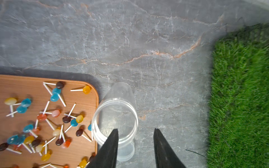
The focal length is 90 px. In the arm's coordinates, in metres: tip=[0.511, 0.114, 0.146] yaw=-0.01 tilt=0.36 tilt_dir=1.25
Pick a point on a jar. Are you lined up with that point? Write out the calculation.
Jar: at (115, 110)
Spot straight below the gripper: (129, 98)
Error right in the image ≈ -0.033 m
Error up in the image ≈ -0.028 m
Image right, in the arm's axes = (cos(yaw), sin(yaw)) = (cos(-0.01), sin(-0.01)) = (1.000, -0.010)
Image up, in the arm's axes = (-sin(yaw), cos(yaw)) = (0.010, 1.000)
Move = error right × image right + error up × image up = -0.033 × (1.000, -0.010) + (-0.028) × (0.010, 1.000) = (-0.033, -0.028) m
New position = tip + move = (0.511, 0.114) + (-0.033, -0.028) = (0.478, 0.086) m
Distance to move = √((-0.033)² + (-0.028)²) = 0.043 m
Lined up (within 0.02 m)? 0.043 ≥ 0.02, so no
